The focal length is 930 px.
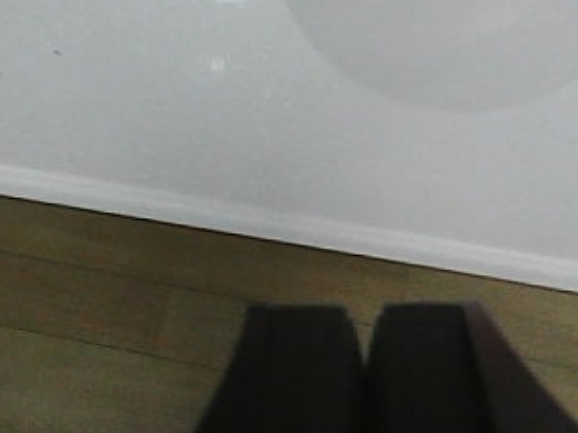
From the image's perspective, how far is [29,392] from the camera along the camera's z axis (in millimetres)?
1076

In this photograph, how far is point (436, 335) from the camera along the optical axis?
4.00 inches

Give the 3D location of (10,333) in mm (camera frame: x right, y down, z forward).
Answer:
(-310, 128, 1095)

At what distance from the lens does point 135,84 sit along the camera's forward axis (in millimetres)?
334

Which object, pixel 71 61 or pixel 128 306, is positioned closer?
pixel 71 61

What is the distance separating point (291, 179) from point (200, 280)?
0.784 m

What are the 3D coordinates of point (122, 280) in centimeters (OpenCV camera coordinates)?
(-18.9, 7.1, 110.1)

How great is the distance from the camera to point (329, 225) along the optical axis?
316 mm

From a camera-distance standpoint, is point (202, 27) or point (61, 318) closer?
point (202, 27)

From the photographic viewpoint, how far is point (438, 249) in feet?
1.022

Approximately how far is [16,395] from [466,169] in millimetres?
864

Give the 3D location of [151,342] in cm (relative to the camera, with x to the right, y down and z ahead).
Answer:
(-15.3, 13.9, 107.9)

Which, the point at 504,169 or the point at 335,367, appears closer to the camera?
the point at 335,367

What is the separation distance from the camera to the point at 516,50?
32.8 cm

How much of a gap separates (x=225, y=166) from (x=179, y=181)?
0.053 ft

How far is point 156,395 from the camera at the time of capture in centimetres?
106.4

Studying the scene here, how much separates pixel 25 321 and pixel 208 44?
2.705ft

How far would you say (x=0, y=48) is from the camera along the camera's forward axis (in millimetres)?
341

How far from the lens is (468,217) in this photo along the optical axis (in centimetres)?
31.3

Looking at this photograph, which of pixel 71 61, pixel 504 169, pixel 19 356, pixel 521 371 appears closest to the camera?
pixel 521 371

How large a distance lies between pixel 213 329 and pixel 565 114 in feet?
2.609

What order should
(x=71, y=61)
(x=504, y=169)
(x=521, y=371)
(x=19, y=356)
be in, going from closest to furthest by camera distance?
(x=521, y=371) < (x=504, y=169) < (x=71, y=61) < (x=19, y=356)
